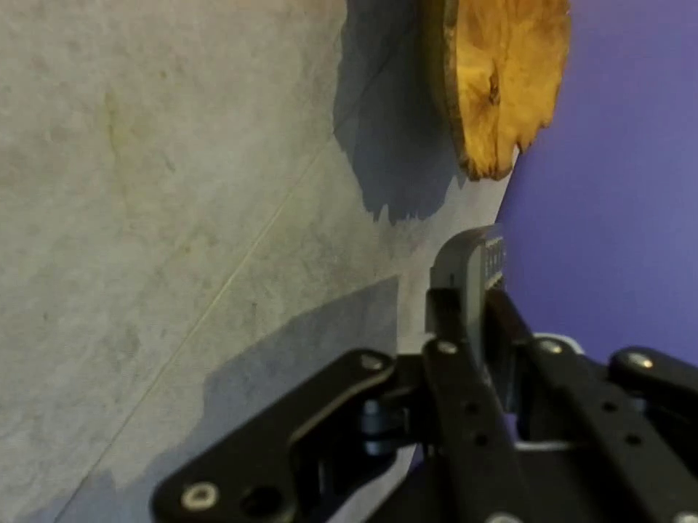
Any idea how far the point at column 171, row 362 is from the point at column 667, row 238 in meters? Leave out the unit.
0.438

Any idea how far the point at column 52, row 226 is from the point at column 526, row 497 in meters? Leave out the unit.
0.119

Any idea how far the point at column 75, row 242 is from the point at column 672, row 463 in meters? Leave out the unit.
0.135

Depth comparison between the point at column 667, row 238 and the point at column 171, row 362: which is farther?
point at column 667, row 238

Which one is closer to the lens, the point at column 75, row 242 or the point at column 526, row 497, in this image?
point at column 526, row 497

Work out how far the point at column 672, row 463 is from the camera's viewpoint. (in meters) Leave out the unit.
0.078

